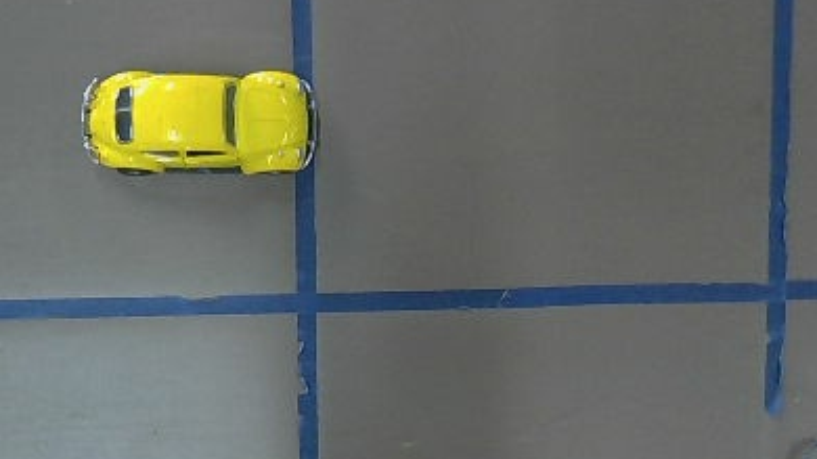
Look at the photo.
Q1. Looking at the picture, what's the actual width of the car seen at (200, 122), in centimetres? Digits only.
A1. 4.3

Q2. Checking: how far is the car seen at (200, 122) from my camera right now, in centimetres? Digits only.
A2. 44.9

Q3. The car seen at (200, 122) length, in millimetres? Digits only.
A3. 111

